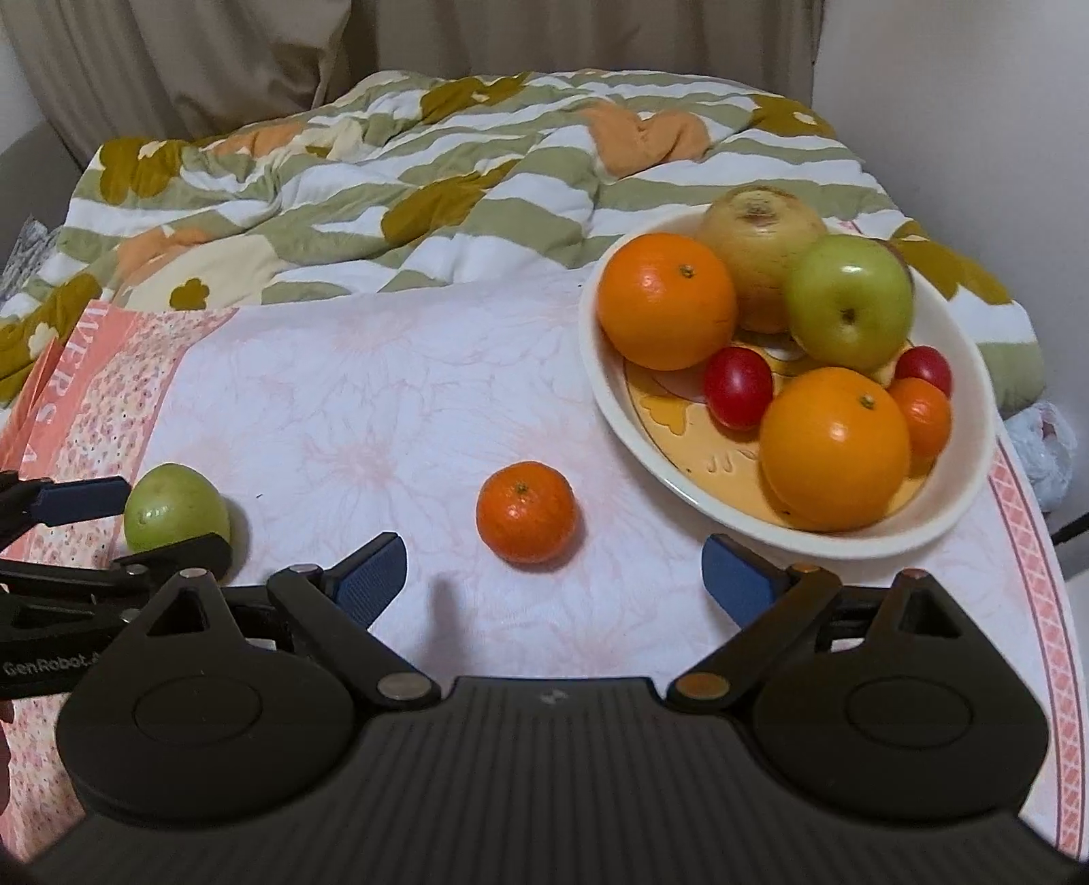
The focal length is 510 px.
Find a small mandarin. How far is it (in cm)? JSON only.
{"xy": [526, 512], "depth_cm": 16.9}
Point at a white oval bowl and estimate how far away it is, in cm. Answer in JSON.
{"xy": [599, 382], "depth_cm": 18.7}
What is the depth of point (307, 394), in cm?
24.0
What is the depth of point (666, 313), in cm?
18.5
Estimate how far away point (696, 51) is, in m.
1.041
